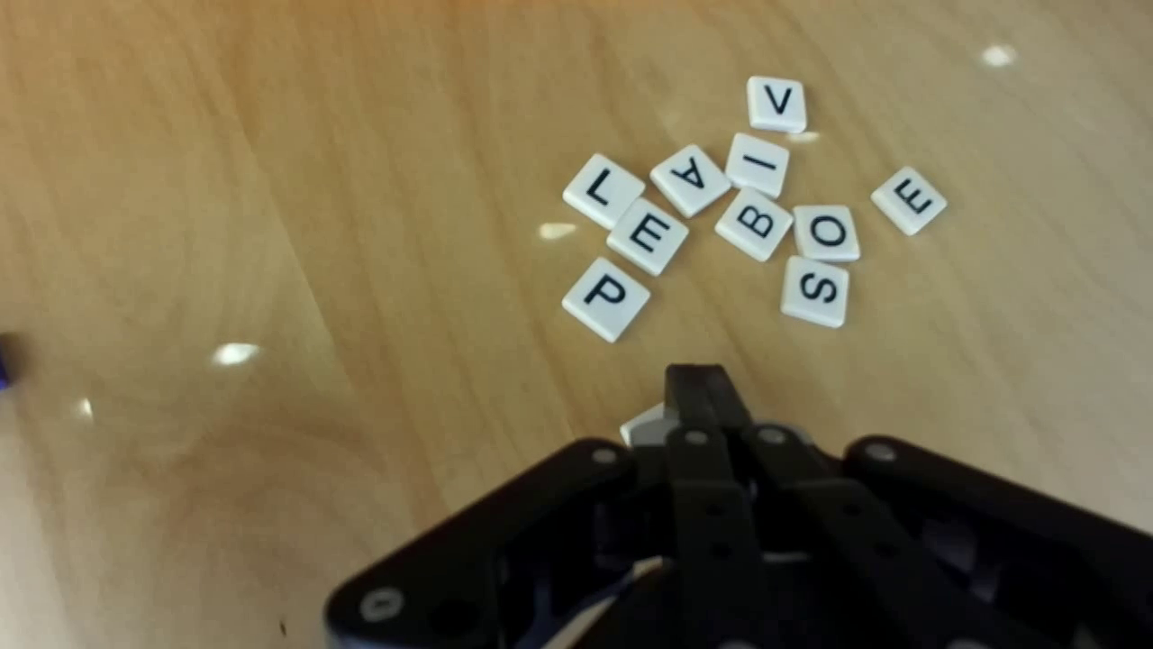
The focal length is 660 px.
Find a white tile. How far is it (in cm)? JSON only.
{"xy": [606, 187], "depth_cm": 19.8}
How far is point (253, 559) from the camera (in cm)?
15.6
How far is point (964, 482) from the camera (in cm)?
11.2
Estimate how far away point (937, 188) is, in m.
0.222
